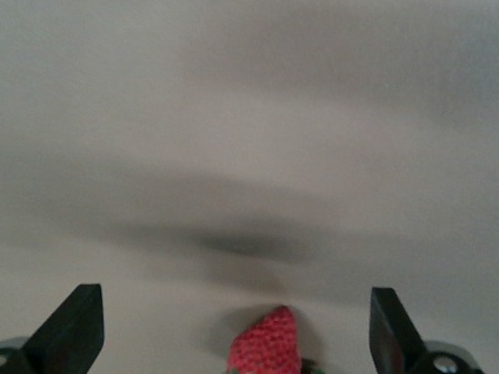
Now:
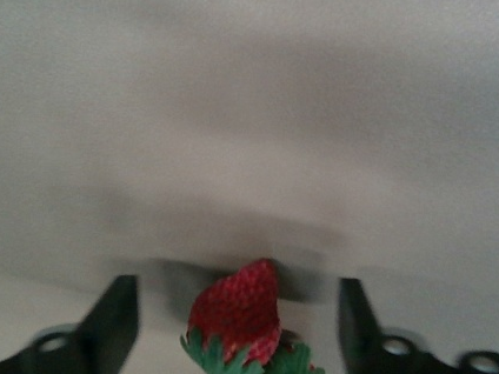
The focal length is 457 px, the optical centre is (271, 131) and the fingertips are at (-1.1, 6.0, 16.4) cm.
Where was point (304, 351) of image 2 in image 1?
out of view
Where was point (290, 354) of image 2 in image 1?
out of view
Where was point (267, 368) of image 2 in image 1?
out of view
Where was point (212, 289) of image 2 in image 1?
[244, 337]
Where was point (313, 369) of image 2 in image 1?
out of view
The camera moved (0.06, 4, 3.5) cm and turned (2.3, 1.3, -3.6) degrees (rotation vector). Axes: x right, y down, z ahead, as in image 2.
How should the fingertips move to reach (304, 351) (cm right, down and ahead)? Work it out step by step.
Match in image 1: out of view, so can't triangulate
Depth ≈ 16.1 cm
Right of the camera = (x - centre x) · depth / focal length = (304 - 271) · 16.1 / 457 = 1.2 cm
Down from the camera = (y - centre y) · depth / focal length = (351 - 131) · 16.1 / 457 = 7.8 cm
Offset = (right, down, depth) - fingertips = (1.2, 7.8, 16.1) - (-1.1, 6.0, 16.4) = (2.3, 1.8, -0.3) cm
Is that point where the fingertips would close? no
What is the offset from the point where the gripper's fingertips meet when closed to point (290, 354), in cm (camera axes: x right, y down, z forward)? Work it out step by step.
Match in image 1: out of view, so can't triangulate
Depth ≈ 15.9 cm
Right of the camera = (x - centre x) · depth / focal length = (290 - 271) · 15.9 / 457 = 0.7 cm
Down from the camera = (y - centre y) · depth / focal length = (354 - 131) · 15.9 / 457 = 7.8 cm
Offset = (right, down, depth) - fingertips = (0.7, 7.8, 15.9) - (-1.1, 6.0, 16.4) = (1.8, 1.8, -0.5) cm
Is that point where the fingertips would close? no
